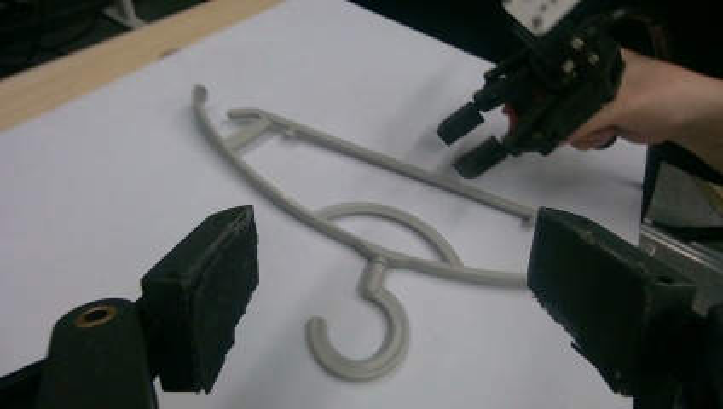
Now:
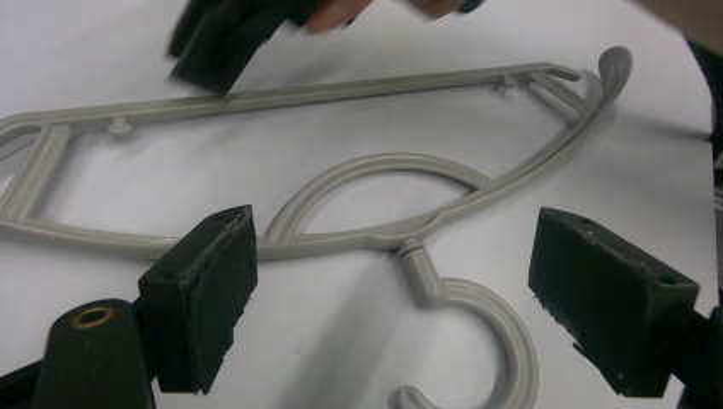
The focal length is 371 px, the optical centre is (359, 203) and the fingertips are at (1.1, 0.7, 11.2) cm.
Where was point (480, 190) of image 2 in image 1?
[448, 262]
